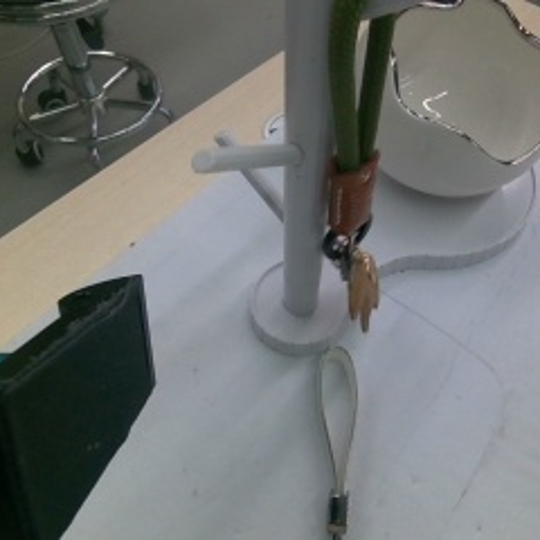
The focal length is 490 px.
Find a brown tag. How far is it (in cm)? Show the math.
Location: (349, 185)
Edges: (329, 193), (372, 193)
Apparent size = 372 − 329 = 43 px
True size ≈ 1.7 cm
Distance from the camera = focal length × true size / apparent size = 490 × 1.7 / 43 = 19.4 cm
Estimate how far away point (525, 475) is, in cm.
25.1
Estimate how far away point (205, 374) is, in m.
0.266
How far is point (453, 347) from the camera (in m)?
0.287
